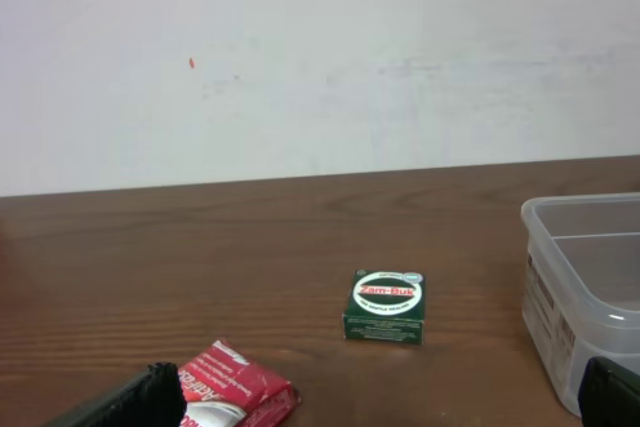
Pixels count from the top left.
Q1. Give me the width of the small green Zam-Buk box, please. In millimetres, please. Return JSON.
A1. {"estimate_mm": 59}

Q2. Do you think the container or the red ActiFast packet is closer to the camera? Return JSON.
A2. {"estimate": "red ActiFast packet"}

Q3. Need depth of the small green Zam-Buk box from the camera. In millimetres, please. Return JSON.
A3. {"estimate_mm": 320}

